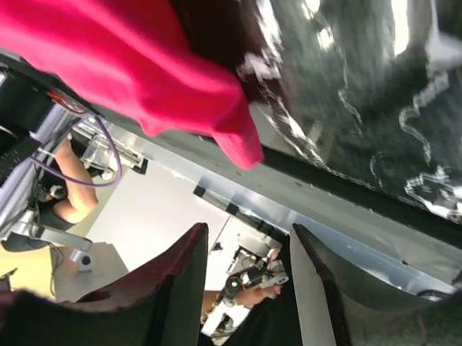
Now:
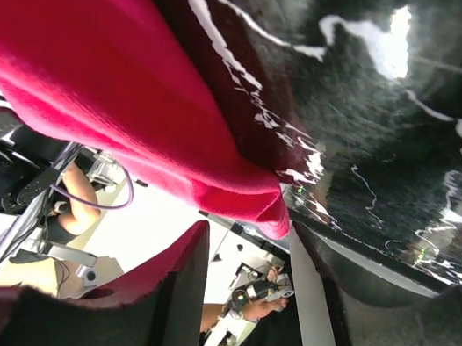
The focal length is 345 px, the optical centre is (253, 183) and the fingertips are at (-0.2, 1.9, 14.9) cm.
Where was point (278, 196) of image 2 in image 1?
[240, 99]
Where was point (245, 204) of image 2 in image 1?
[200, 107]
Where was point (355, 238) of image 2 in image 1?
[339, 172]
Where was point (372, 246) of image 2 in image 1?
[359, 179]
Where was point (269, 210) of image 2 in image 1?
[229, 117]
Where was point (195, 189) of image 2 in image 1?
[139, 88]
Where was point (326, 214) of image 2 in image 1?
[303, 138]
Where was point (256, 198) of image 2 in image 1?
[211, 98]
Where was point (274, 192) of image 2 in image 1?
[233, 91]
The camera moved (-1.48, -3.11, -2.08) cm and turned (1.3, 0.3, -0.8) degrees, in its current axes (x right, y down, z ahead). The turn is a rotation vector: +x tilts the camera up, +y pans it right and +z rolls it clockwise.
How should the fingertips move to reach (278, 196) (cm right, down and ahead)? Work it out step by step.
Match in image 1: (240, 99)
Lens distortion: small
Corrected for the turn = (240, 99) rotated by (-1.3, -0.3, 0.8) degrees = (239, 107)
Parallax in y = 107 - 196 = -89 px
Pixels from centre = 107 - 183 = -76 px
Depth = (focal length · move down - pixels from centre · move ahead) / parallax = (345 · (-3.11) - (-76) · (-2.08)) / (-89) = (-1072.95 - 158.08) / (-89) = -1231.03 / (-89) = 13.8 cm
Right of the camera = (x - centre x) · depth / focal length = (278 - 253) · 13.8 / 345 = 1.0 cm
Down from the camera = (y - centre y) · depth / focal length = (196 - 183) · 13.8 / 345 = 0.5 cm
Offset = (right, down, depth) - fingertips = (1.0, 0.5, 13.8) - (-0.2, 1.9, 14.9) = (1.2, -1.4, -1.1) cm
Between the fingers? maybe
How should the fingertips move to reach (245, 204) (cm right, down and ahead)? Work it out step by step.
Match in image 1: (200, 107)
Lens distortion: small
Corrected for the turn = (200, 107) rotated by (-1.3, -0.3, 0.8) degrees = (199, 114)
Parallax in y = 114 - 204 = -90 px
Pixels from centre = 114 - 183 = -69 px
Depth = (focal length · move down - pixels from centre · move ahead) / parallax = (345 · (-3.11) - (-69) · (-2.08)) / (-90) = (-1072.95 - 143.52) / (-90) = -1216.47 / (-90) = 13.5 cm
Right of the camera = (x - centre x) · depth / focal length = (245 - 253) · 13.5 / 345 = -0.3 cm
Down from the camera = (y - centre y) · depth / focal length = (204 - 183) · 13.5 / 345 = 0.8 cm
Offset = (right, down, depth) - fingertips = (-0.3, 0.8, 13.5) - (-0.2, 1.9, 14.9) = (-0.1, -1.1, -1.4) cm
Between the fingers? no
